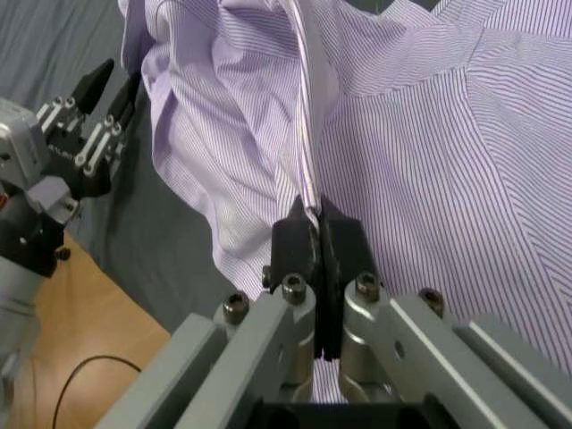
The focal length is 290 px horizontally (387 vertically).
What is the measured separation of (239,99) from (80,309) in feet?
3.91

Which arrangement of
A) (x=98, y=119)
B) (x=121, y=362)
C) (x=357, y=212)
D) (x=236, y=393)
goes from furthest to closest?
(x=121, y=362) > (x=98, y=119) > (x=357, y=212) > (x=236, y=393)

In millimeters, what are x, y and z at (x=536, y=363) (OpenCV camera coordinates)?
(56, 24, 63)

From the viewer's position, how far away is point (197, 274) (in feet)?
1.00

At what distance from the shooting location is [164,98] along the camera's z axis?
0.898ft

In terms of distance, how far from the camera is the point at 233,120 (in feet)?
0.76

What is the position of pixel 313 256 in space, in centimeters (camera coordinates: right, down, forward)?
(1.1, 1.1, 10.6)

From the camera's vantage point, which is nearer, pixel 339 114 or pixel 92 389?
pixel 339 114

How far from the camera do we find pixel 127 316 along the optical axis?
1041mm

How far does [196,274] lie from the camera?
12.01 inches

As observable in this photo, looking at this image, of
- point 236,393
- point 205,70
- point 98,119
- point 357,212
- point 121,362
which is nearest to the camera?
point 236,393

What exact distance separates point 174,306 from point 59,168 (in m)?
0.16

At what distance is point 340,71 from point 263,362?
192mm

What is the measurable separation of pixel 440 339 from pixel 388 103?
0.17 m

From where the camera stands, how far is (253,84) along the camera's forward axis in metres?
0.23

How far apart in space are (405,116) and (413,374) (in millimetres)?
158

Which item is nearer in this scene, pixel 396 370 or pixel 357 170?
pixel 396 370

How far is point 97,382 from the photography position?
103.5 cm

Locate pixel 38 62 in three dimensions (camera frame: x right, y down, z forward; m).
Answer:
(-0.414, -0.197, 0.487)

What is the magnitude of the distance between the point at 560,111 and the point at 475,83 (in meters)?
0.05

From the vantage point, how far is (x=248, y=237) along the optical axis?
22.8 centimetres

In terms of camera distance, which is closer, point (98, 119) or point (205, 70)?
point (205, 70)

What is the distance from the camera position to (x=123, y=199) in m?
0.36
